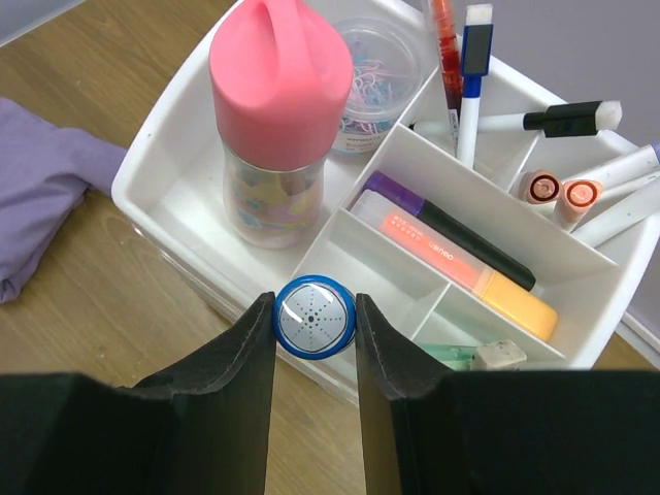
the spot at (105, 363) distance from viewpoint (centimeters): 38.2
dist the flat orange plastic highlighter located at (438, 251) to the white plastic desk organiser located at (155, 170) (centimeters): 14.8
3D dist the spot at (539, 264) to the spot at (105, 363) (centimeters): 38.1
